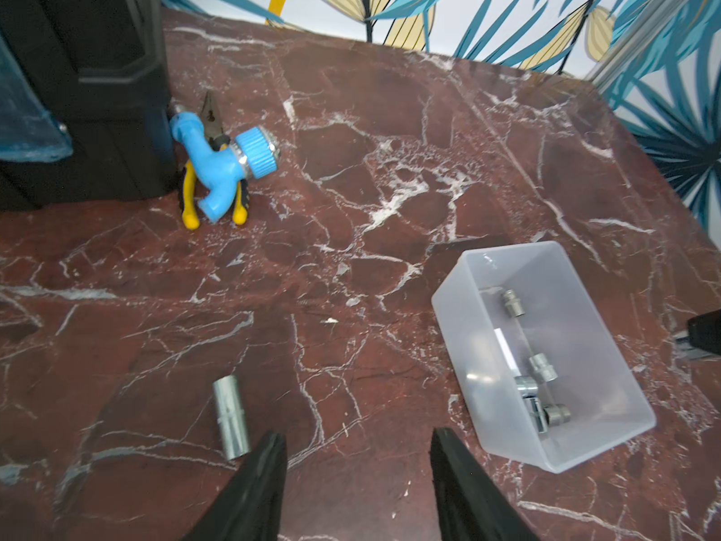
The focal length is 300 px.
Input: What is the distance between the camera and point x=95, y=511?
Output: 0.172 metres
Input: What is the distance between the camera and point x=290, y=153?
Output: 0.328 metres
Input: What is the distance between the camera and point x=172, y=244?
Output: 0.250 metres
Input: What is the distance between the camera and point x=145, y=482?
Output: 0.183 metres
